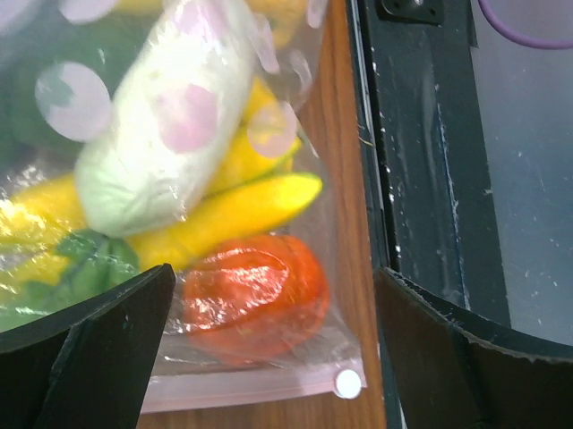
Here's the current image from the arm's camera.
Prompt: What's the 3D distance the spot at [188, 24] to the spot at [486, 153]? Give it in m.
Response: Approximately 0.291 meters.

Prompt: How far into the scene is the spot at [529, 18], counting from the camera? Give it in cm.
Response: Somewhere near 37.4 centimeters.

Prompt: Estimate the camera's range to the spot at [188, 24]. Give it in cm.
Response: Somewhere near 13.9 centimeters.

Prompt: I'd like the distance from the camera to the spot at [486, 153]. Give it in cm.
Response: I'd estimate 32.4 centimeters.

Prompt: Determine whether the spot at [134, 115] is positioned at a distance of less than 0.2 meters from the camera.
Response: Yes

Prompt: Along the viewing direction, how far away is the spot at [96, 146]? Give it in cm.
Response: 13.1 centimeters from the camera.

